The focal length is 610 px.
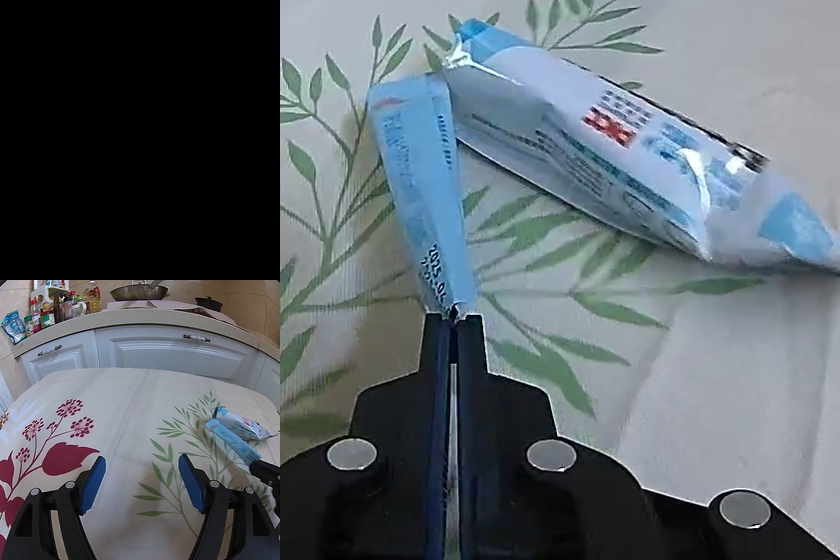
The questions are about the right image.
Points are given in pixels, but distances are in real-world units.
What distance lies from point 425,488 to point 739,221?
0.10 meters

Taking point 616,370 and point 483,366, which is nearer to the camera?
point 483,366

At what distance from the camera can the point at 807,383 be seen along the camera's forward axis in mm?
139

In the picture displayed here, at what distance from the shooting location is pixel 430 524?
2.93 inches

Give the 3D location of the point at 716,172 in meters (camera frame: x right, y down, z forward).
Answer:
(0.038, -0.025, 0.144)

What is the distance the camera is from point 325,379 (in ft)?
0.44

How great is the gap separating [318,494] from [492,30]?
134 mm

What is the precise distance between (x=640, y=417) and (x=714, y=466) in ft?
0.07

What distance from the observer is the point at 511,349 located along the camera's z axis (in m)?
0.14

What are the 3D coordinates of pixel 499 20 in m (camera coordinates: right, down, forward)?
(-0.021, -0.095, 0.211)

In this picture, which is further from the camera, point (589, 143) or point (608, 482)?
point (589, 143)

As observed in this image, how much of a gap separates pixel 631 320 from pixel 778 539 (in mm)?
81

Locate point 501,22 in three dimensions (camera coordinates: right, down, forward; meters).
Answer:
(-0.020, -0.094, 0.210)

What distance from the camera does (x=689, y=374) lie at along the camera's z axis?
14.0 centimetres

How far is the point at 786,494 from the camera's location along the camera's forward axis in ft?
0.41

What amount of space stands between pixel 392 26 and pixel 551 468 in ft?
0.60

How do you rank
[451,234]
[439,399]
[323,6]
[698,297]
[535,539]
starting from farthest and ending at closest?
[323,6], [698,297], [451,234], [439,399], [535,539]

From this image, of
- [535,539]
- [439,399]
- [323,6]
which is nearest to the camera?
[535,539]

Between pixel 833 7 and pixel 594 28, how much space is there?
0.11 m

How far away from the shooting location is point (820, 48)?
211 millimetres

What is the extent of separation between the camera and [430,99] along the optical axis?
0.15 metres

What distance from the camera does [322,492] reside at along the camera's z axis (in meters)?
0.07

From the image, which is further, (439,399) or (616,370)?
(616,370)
